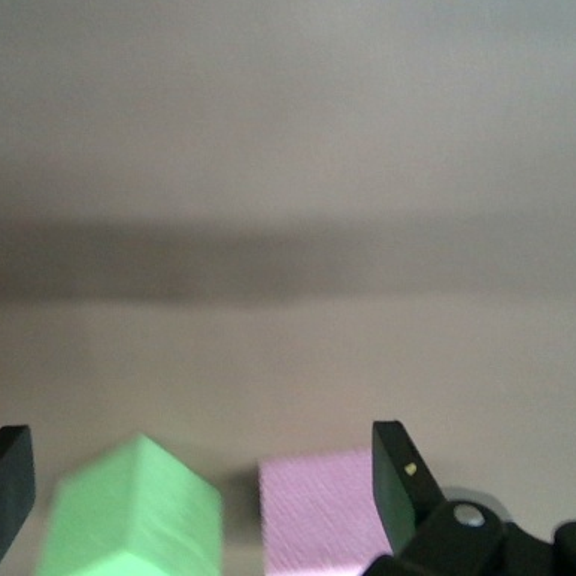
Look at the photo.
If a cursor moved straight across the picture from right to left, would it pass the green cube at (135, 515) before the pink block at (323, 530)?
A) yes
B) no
B
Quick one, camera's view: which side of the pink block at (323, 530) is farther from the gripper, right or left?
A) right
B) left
A
